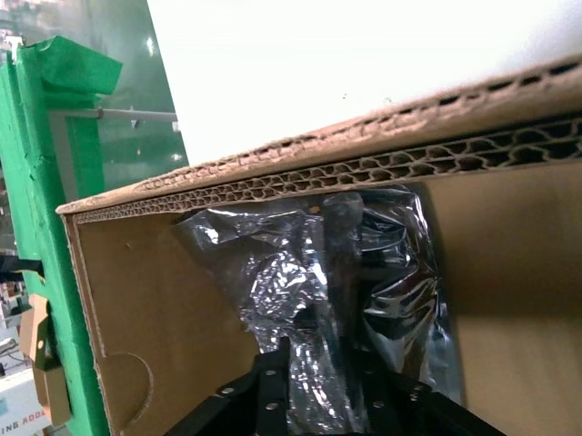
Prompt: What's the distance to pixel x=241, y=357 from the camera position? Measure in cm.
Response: about 29.4cm

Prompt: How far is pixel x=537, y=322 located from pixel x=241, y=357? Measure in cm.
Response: about 21.1cm

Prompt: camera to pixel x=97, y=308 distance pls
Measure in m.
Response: about 0.218m

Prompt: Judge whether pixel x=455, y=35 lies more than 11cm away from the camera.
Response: yep

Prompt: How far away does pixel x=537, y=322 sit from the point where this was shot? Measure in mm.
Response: about 181mm

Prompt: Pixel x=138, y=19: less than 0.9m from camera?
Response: nope

